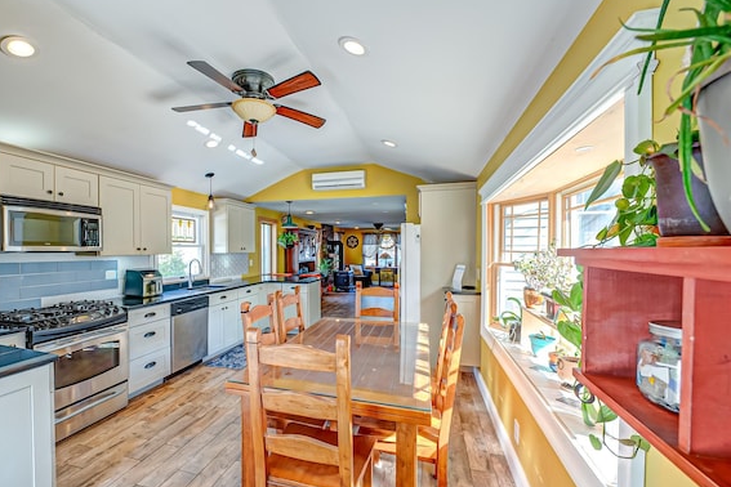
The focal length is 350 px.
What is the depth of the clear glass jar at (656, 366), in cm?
58.7
